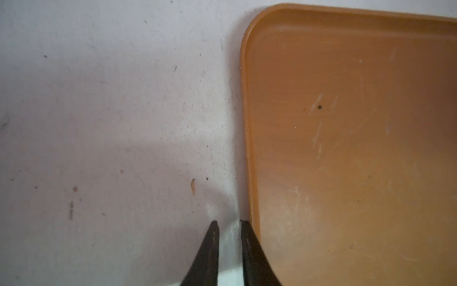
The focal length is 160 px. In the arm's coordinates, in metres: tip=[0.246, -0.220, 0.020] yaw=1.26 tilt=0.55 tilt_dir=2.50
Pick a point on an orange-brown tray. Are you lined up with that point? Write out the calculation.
Orange-brown tray: at (346, 148)
Spot straight below the gripper: (225, 224)
Error right in the picture ≈ 0.090 m
Error up in the picture ≈ 0.047 m
Picture right, in the arm's axes = (cos(yaw), sin(yaw)) = (cos(1.26), sin(1.26)) = (0.306, 0.952)
Picture up, in the arm's axes = (-sin(yaw), cos(yaw)) = (-0.952, 0.306)
Move = error right × picture right + error up × picture up = 0.090 × (0.306, 0.952) + 0.047 × (-0.952, 0.306) = (-0.017, 0.100) m
Goal = tip + move = (0.246, -0.220) + (-0.017, 0.100) = (0.229, -0.120) m
Length of the move = √((-0.017)² + 0.100²) = 0.101 m
Lined up (within 0.02 m)? 0.101 ≥ 0.02, so no
